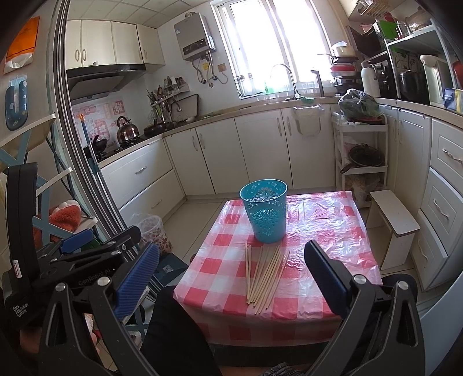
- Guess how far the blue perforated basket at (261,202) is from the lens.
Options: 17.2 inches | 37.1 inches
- 17.2 inches
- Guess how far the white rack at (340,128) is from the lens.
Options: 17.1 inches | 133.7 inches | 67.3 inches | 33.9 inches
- 33.9 inches
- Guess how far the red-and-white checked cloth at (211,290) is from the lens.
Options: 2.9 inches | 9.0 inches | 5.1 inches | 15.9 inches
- 15.9 inches
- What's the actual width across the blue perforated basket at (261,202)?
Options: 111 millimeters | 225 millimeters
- 111 millimeters
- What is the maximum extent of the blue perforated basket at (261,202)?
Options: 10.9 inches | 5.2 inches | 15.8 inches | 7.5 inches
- 7.5 inches
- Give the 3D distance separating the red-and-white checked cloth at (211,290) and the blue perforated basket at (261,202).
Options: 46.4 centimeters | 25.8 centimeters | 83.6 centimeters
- 25.8 centimeters
